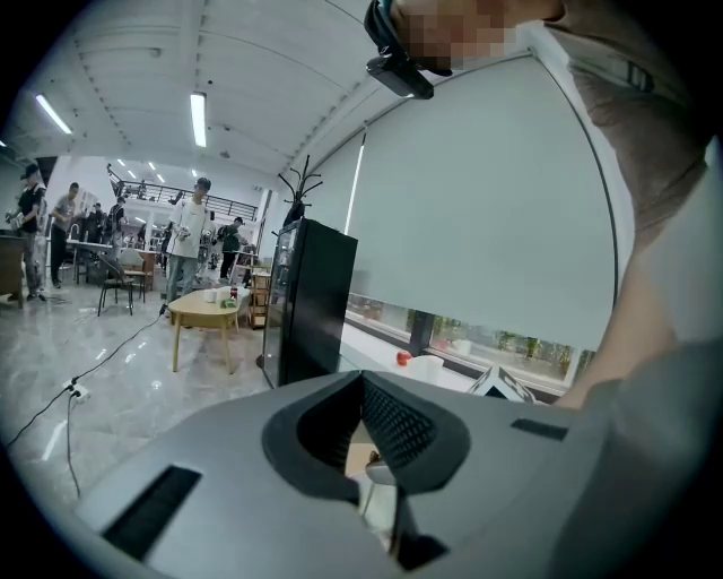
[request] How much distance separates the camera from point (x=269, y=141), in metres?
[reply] The camera is 2.060 m from point (x=269, y=141).
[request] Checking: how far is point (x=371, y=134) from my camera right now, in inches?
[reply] Maybe 55.3 in.
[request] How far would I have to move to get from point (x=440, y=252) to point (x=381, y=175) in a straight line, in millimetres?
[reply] About 871 mm.
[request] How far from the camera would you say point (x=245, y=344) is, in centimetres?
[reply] The camera is 145.4 cm from point (x=245, y=344).
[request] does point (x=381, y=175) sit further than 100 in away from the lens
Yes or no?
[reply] no
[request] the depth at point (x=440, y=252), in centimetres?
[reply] It's 86.4 cm away.
